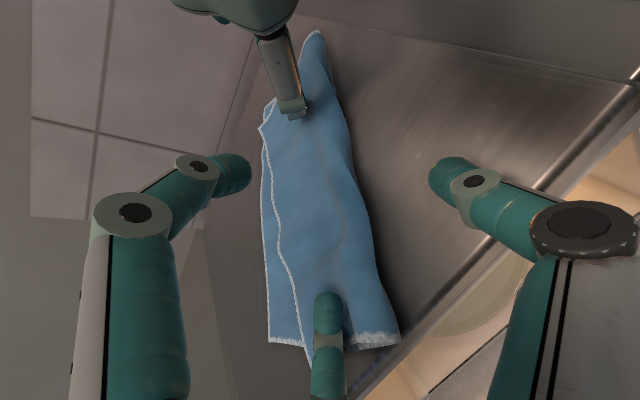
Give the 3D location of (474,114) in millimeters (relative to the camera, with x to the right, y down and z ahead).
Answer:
(70, -39, 118)

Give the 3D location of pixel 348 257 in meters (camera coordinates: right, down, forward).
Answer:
(0.016, 0.031, 0.142)

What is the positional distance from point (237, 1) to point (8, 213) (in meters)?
0.474

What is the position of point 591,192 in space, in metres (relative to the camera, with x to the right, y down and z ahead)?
(0.272, -0.008, 0.261)

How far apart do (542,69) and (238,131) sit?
35.5cm

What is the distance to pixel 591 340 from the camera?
0.143 ft

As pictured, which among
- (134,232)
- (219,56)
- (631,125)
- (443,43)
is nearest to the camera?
(134,232)

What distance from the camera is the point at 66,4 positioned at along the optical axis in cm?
27.1

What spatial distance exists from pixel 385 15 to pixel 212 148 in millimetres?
334

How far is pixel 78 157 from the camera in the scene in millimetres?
352

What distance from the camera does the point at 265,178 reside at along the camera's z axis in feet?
0.913

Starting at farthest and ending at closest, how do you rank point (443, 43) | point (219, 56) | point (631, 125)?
point (219, 56) → point (443, 43) → point (631, 125)

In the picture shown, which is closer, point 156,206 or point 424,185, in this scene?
point 156,206

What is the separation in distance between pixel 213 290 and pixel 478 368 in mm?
378

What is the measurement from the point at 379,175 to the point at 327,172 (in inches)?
1.43

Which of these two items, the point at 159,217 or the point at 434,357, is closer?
the point at 159,217

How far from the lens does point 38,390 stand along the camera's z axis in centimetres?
56.7

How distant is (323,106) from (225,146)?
291 mm

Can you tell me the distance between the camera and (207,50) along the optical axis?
0.345m

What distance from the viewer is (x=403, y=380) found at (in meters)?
0.370

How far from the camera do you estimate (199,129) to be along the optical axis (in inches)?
15.67

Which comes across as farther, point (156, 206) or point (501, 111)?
point (501, 111)

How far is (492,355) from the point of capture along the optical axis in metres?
0.341
